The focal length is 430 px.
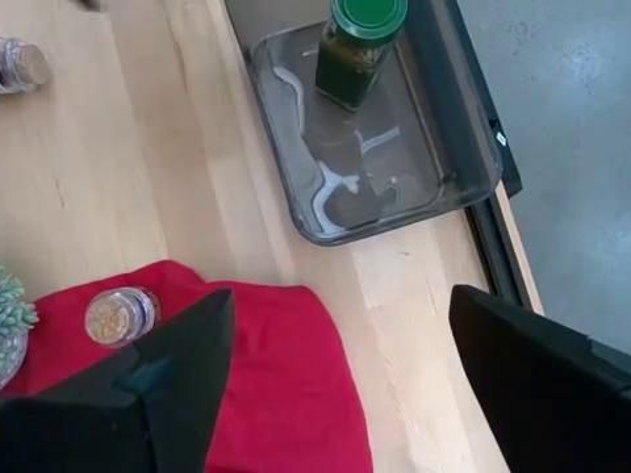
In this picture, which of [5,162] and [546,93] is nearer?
[5,162]

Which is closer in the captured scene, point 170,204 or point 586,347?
point 586,347

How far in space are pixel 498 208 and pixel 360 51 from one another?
17.2cm

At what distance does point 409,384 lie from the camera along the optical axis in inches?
13.55

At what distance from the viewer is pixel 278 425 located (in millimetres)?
286

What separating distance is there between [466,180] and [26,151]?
13.75 inches

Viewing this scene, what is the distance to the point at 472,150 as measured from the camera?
289 millimetres

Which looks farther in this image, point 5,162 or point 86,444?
point 5,162

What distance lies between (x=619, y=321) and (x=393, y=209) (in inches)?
49.24

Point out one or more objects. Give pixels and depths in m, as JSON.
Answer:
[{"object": "green-lidded spice jar", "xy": [354, 53], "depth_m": 0.269}]

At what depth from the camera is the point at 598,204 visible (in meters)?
1.288

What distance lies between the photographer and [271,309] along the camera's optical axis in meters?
0.306

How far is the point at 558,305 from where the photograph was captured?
125.4cm

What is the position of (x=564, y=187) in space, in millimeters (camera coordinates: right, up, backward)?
(740, 147, -1287)

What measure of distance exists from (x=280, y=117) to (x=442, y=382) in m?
0.256

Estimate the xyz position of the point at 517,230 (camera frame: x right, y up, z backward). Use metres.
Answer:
(0.165, 0.005, -0.353)

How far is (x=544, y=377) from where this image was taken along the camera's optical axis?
0.237 feet

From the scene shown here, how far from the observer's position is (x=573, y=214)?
4.203ft
